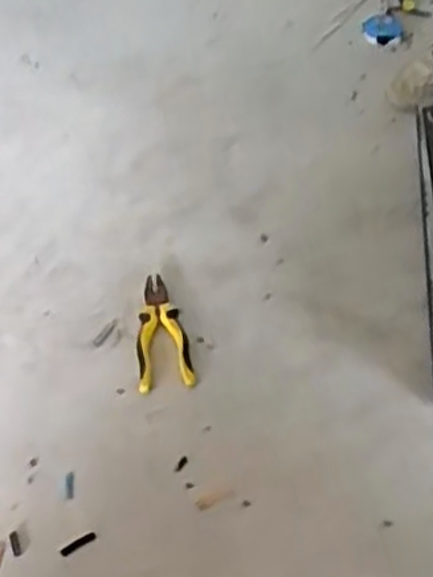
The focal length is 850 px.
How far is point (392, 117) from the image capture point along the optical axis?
1.39 metres

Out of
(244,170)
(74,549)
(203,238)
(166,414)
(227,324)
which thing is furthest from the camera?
(244,170)

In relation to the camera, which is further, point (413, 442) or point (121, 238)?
point (121, 238)

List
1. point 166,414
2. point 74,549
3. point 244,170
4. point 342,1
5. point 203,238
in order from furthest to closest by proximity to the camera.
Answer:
point 342,1, point 244,170, point 203,238, point 166,414, point 74,549

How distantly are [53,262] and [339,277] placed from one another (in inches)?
15.87

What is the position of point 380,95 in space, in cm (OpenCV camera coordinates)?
(27.0, -31.6, 141.1)

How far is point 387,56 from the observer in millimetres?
1518

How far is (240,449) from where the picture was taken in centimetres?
99.4

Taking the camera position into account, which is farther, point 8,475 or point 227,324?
point 227,324

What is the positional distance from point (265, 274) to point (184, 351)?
0.572 ft

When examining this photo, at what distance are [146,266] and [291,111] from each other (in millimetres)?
525

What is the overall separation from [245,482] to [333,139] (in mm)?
663

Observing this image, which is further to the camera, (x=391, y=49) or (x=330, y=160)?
(x=391, y=49)

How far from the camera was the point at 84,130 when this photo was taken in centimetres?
139.3

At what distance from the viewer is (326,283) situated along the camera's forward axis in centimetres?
117.3

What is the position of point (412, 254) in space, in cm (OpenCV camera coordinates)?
(26.5, -4.5, 114.9)

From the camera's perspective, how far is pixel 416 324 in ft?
3.62

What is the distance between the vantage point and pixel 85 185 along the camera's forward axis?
130.7cm

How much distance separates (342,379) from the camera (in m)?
1.07

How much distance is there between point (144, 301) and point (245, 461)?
0.29 meters

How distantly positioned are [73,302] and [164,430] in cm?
25.0

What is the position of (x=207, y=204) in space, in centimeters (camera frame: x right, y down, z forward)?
(-1.5, -13.5, 137.9)

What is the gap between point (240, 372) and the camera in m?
1.08
